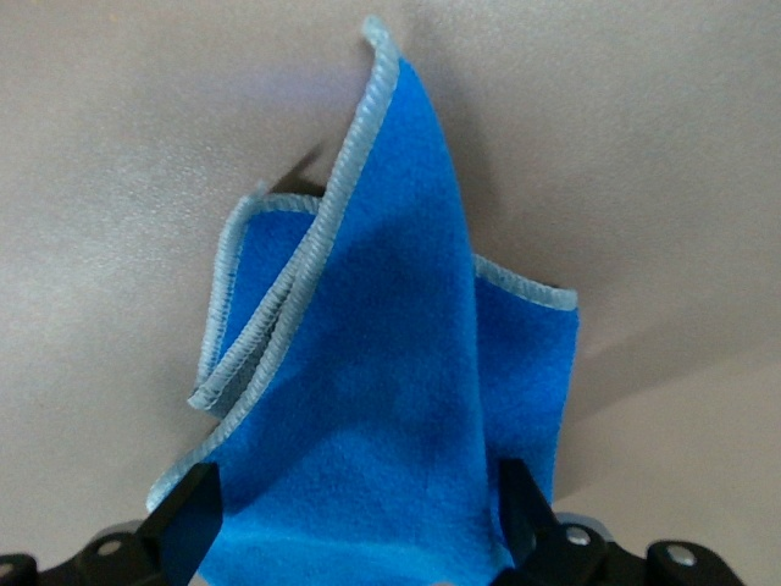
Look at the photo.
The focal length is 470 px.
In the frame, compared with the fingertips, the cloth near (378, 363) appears higher.
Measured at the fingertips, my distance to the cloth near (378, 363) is 5.3 centimeters.
